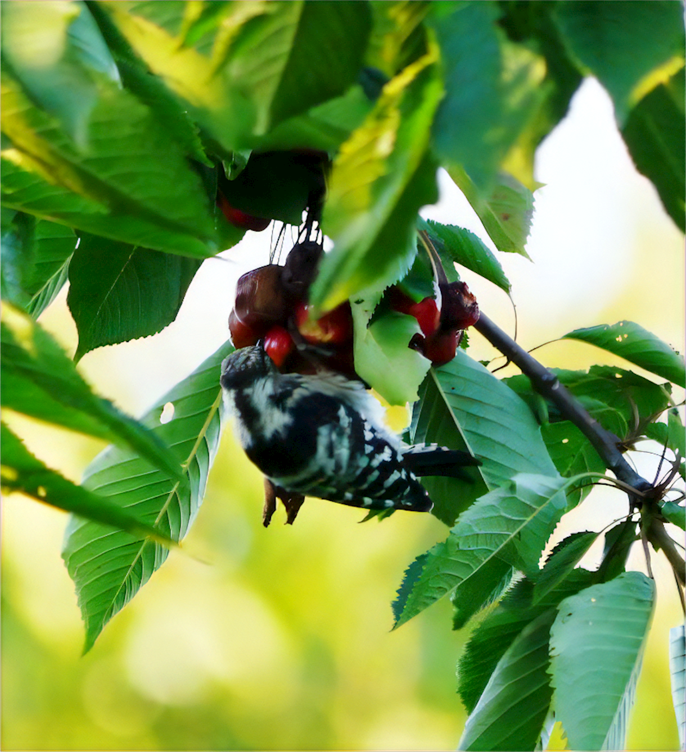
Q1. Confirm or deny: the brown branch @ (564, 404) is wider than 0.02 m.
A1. no

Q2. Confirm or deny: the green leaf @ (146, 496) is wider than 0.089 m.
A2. no

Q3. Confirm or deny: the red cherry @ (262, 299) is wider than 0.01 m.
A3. yes

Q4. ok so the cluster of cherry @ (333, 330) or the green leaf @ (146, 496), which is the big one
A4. green leaf

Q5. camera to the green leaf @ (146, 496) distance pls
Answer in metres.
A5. 0.495

